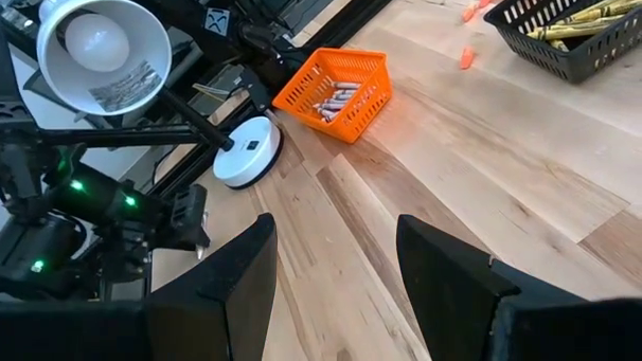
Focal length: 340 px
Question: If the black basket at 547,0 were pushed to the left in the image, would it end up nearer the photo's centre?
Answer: yes

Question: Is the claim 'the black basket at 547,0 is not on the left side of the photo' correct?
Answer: yes

